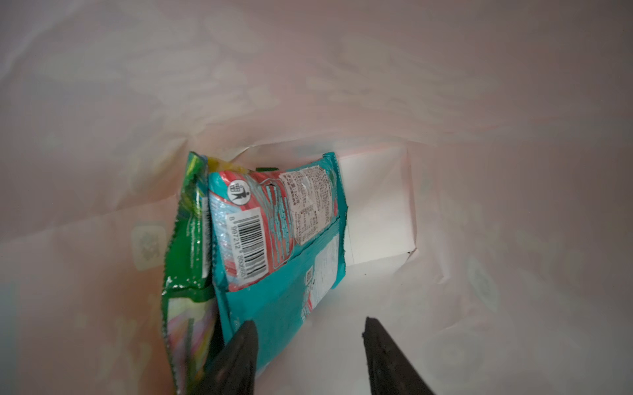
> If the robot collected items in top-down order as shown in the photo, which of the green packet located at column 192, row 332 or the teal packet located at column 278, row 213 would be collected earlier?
the teal packet
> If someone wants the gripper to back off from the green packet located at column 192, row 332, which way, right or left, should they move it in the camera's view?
right
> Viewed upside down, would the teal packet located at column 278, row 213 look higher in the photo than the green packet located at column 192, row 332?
no
